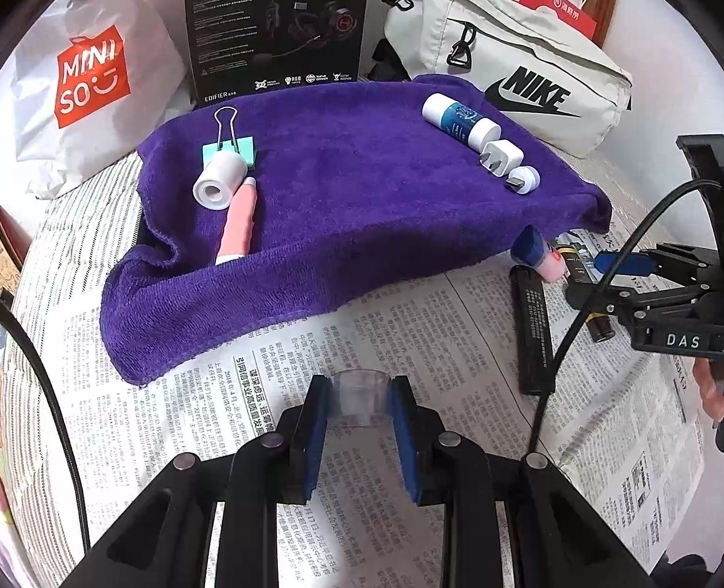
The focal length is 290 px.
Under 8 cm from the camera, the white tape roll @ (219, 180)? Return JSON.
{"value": false}
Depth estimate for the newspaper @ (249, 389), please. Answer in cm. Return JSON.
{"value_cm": 12.1}
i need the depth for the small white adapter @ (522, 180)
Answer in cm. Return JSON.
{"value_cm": 20.2}
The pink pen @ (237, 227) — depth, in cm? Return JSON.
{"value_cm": 14.8}
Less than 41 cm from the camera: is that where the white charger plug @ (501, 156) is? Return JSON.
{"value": true}
